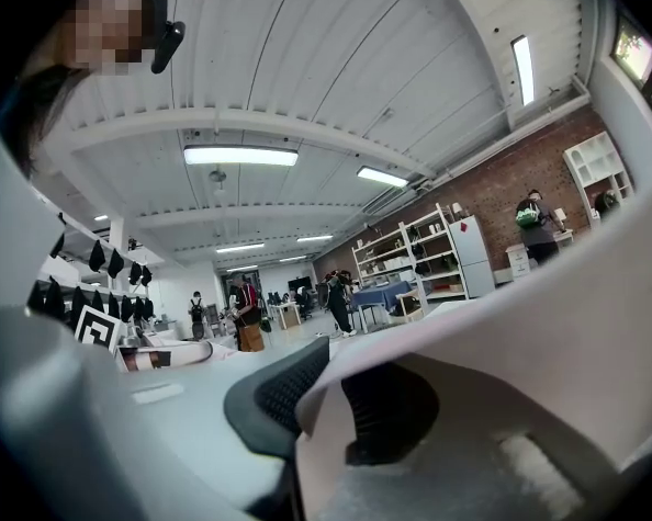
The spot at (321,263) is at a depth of 222.8 inches.
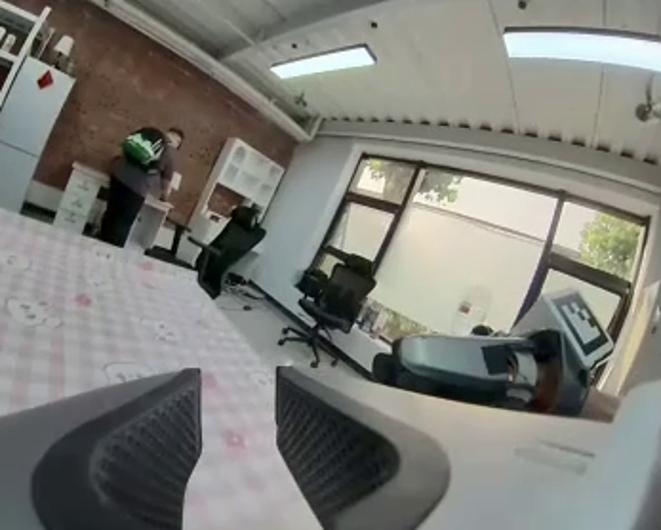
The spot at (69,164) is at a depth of 83.4 inches.
